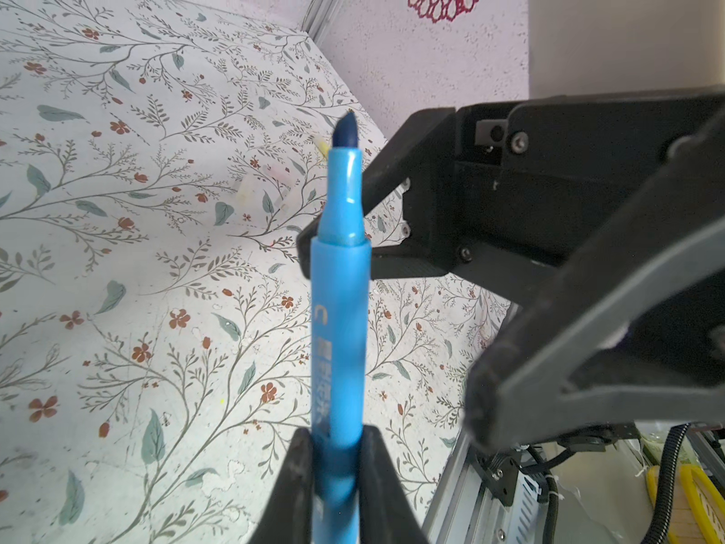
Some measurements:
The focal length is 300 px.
So how far away from us is the blue pen near <339, 330> in this picture? I need it in centimeters. Digits only.
Answer:
7.4
How far away from the viewer does the point at <92, 484> sit? I need it in centimeters. Digits only.
Answer:
17.4
Estimate depth: the point at <84, 123>. I need it in centimeters. Digits only.
Answer:
26.9
How far back from the lens is the point at <95, 468>? I need it in centimeters. Digits only.
Answer:
17.8
closer to camera: the point at <478, 527> or the point at <200, 269>?
Answer:
point at <200, 269>
how far away is the point at <475, 282> from the camera in this shot
I need it in centimeters. Digits only.
Answer:
14.2
Please report the distance between the lens and the point at <446, 500>. I need it in centimeters. Digits only.
Answer:
33.1
